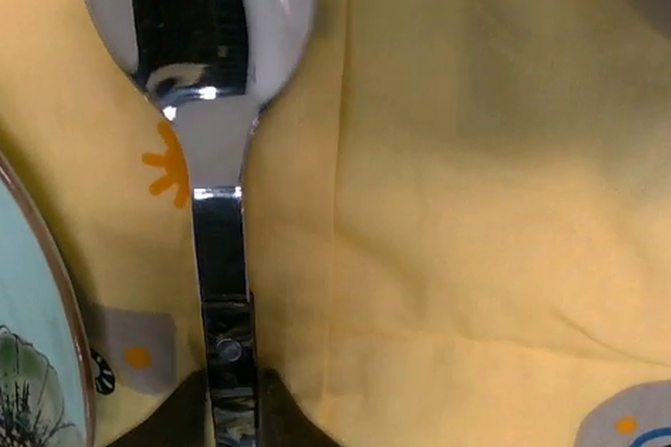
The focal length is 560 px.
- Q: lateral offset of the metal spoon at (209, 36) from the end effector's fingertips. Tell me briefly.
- About 2 millimetres to the left.
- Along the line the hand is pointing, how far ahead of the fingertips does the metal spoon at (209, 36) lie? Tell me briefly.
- About 14 millimetres.
